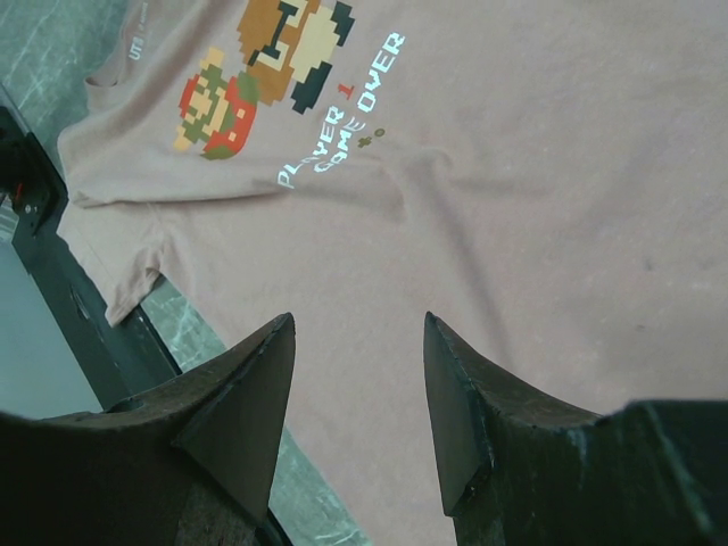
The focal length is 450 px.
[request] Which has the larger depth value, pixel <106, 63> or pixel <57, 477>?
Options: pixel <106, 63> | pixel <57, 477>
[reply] pixel <106, 63>
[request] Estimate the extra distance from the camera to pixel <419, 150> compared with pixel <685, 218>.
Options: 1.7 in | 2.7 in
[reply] 2.7 in
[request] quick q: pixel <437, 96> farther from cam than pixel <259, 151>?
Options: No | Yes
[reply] No
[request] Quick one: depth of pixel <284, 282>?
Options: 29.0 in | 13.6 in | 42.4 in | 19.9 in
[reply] 13.6 in
